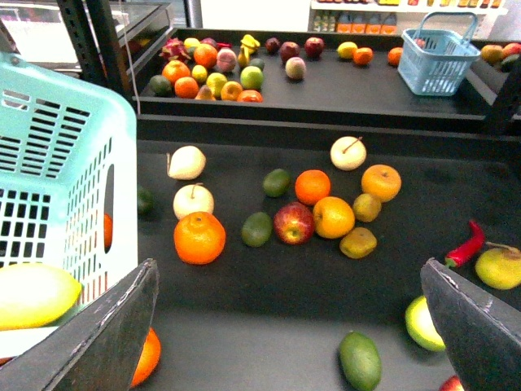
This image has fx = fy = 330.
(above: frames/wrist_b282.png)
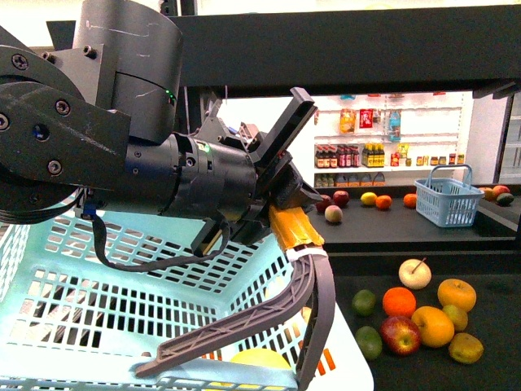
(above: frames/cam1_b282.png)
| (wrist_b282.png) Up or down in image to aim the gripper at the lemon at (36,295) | Down |
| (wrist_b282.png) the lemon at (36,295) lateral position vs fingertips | 25.0 centimeters to the left |
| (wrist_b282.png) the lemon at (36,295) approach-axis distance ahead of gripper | 17.2 centimeters |
